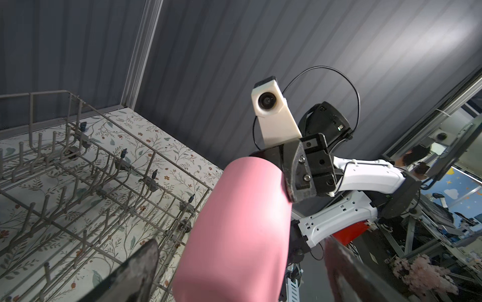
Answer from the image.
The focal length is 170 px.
gripper to the dish rack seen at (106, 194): go left or go right? left
Compute the depth of the dish rack in camera coordinates. Report lengths in cm. 37.5 centimeters
